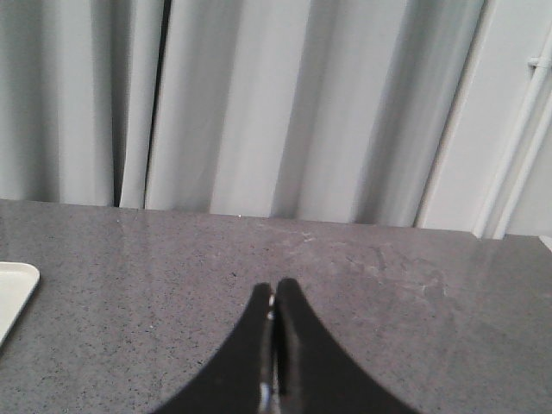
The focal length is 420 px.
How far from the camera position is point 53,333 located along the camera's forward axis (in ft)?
1.580

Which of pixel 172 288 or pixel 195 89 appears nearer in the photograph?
pixel 172 288

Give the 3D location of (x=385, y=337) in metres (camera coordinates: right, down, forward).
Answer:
(0.147, 0.183, 0.557)

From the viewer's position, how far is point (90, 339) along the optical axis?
1.577 feet

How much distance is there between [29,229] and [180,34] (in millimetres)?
380

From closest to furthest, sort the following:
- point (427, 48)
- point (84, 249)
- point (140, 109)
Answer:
point (84, 249), point (140, 109), point (427, 48)

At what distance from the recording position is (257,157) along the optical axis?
30.63 inches

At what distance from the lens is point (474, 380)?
0.510 metres

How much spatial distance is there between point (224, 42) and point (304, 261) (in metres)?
0.383

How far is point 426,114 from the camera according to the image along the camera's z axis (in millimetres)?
794

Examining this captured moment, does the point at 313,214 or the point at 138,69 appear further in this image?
the point at 313,214

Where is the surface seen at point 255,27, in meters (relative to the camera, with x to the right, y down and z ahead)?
(-0.029, -0.276, 0.695)

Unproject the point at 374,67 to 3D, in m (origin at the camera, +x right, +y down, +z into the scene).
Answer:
(0.174, -0.222, 0.733)

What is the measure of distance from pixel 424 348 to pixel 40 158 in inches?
26.72

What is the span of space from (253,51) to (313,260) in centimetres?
36.3

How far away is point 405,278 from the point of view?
69.4cm

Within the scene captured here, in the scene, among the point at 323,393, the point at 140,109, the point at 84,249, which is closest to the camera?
the point at 323,393

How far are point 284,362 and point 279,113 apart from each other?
2.211ft

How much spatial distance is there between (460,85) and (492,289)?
365mm

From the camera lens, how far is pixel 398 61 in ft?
2.380

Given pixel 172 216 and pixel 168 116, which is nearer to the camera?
pixel 168 116

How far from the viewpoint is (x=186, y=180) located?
2.564ft

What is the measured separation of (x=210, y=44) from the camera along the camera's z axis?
69.0 cm
